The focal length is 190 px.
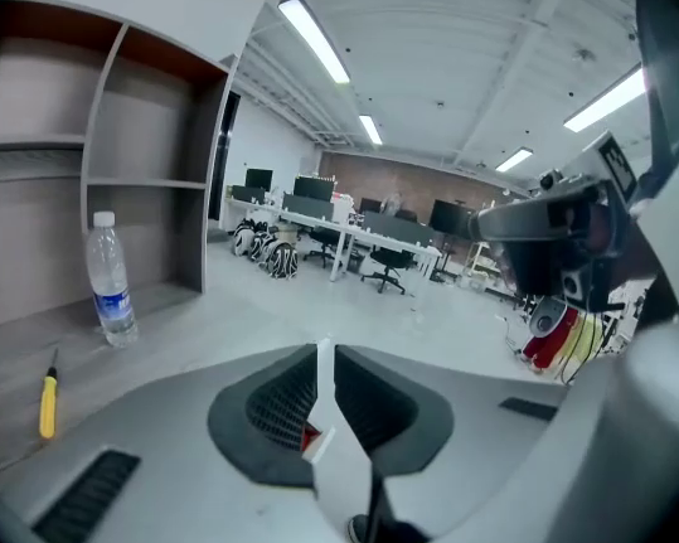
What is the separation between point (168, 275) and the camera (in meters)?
0.43

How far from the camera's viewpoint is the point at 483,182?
3.65m

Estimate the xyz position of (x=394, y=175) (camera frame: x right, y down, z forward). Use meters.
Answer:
(1.378, -2.311, 4.213)

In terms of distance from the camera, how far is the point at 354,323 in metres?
1.86

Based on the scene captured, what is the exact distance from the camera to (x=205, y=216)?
399mm

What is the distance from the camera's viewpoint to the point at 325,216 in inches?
96.55

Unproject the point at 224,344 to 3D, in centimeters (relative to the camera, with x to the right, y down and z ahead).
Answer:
(-22.0, 14.7, 32.5)

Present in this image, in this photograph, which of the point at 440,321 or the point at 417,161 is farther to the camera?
the point at 417,161

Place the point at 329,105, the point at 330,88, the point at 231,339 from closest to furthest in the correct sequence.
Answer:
the point at 231,339 → the point at 330,88 → the point at 329,105

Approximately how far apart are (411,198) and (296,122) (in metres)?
3.14

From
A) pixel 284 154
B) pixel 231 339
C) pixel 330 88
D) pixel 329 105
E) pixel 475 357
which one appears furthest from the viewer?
pixel 284 154

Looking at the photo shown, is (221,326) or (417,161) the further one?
(417,161)

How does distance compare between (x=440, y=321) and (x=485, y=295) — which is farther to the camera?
(x=485, y=295)

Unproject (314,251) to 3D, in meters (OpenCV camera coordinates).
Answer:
(-0.465, -0.372, 3.464)

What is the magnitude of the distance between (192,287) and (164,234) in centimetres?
16.5

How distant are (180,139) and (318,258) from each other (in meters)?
3.07

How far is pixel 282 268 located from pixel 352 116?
319.7cm

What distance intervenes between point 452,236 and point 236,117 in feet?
16.95

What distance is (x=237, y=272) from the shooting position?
7.017ft

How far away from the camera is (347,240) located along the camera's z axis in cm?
316.3

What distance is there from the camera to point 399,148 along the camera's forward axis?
12.690ft

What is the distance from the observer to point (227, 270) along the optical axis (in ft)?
6.95

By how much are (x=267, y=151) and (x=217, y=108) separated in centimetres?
390.6
